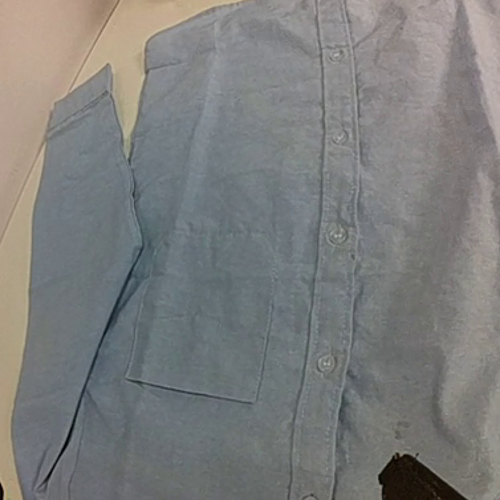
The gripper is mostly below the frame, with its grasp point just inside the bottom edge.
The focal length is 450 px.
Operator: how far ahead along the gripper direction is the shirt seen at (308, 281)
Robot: 20 centimeters
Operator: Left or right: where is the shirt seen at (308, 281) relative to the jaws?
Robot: right
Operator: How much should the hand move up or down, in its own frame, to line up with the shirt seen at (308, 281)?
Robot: down: 5 centimeters
